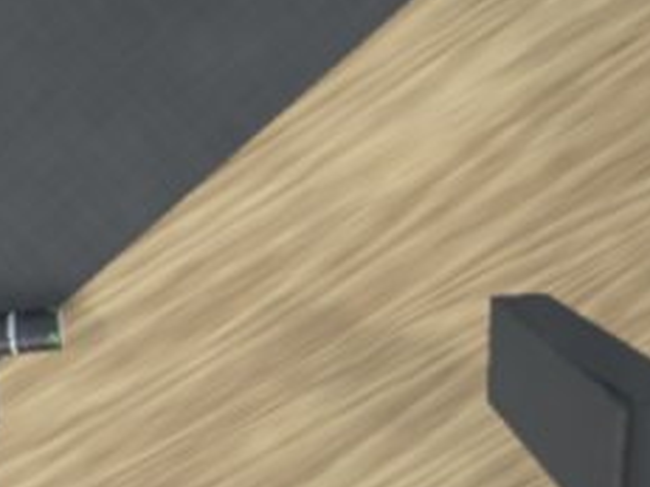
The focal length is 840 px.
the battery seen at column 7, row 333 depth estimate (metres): 0.194
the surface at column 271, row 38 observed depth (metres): 0.201
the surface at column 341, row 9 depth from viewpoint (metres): 0.203
